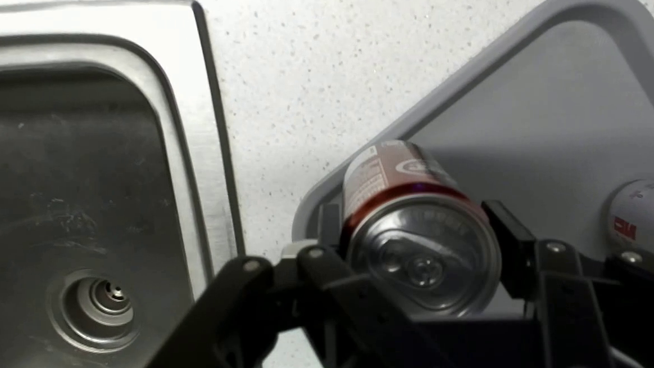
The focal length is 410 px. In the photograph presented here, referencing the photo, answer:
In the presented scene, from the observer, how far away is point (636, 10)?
26.9 centimetres

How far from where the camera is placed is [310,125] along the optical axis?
31.1cm

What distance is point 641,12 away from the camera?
0.882 feet

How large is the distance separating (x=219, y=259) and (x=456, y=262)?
0.243 meters

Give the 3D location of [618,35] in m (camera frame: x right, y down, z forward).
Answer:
(0.205, -0.104, 0.284)

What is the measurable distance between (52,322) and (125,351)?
95 millimetres

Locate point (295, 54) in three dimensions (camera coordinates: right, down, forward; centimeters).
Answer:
(-2.2, -9.4, 29.7)

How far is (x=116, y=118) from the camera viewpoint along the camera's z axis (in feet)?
1.436

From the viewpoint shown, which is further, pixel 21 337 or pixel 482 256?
pixel 21 337

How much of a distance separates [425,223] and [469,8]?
8.33 inches

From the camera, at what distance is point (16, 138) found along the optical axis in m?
0.448

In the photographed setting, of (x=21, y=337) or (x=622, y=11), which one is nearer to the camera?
(x=622, y=11)

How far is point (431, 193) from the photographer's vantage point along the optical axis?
139 mm

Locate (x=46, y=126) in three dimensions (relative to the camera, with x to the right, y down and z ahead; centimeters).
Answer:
(-29.8, -6.2, 44.2)

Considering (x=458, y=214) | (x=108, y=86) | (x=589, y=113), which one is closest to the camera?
(x=458, y=214)

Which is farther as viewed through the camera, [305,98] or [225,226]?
[225,226]

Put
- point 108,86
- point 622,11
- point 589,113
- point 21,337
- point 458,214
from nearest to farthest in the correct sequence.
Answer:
point 458,214 → point 622,11 → point 589,113 → point 108,86 → point 21,337

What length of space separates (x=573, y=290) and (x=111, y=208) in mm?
486

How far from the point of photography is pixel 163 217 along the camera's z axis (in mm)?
475

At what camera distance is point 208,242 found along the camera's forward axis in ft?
1.113

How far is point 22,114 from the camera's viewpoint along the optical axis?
1.432 ft

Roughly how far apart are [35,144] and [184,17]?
28.1cm
